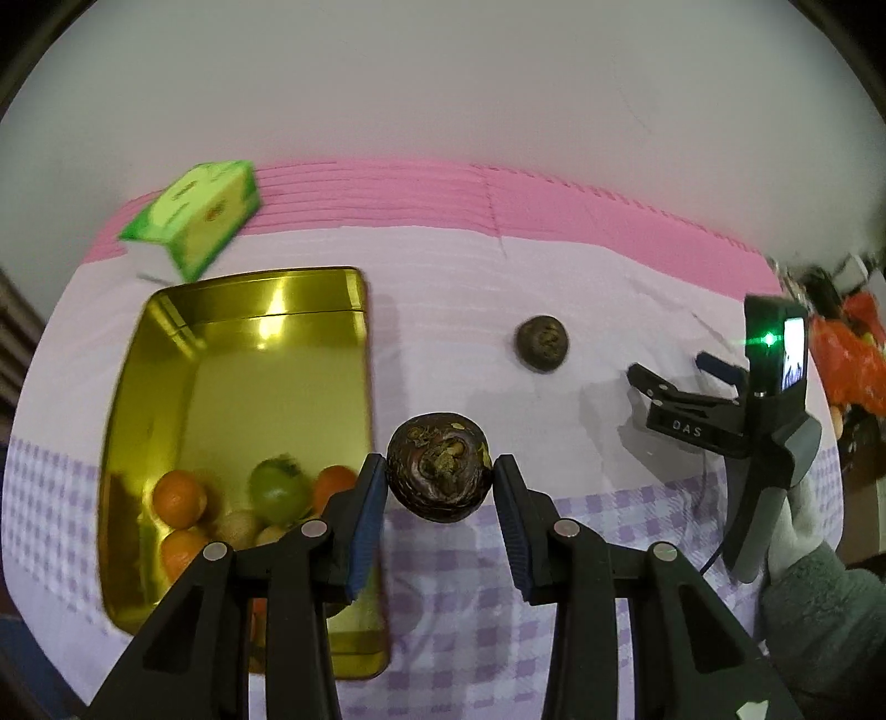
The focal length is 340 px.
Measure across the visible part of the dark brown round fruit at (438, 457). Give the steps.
Physical size ≈ 3.9 cm
Edges: (437, 413), (441, 523)
Apparent size = √((441 − 437)² + (523 − 413)²) = 110 px
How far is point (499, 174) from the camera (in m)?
0.372
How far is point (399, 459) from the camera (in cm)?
11.4
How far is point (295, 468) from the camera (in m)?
0.169
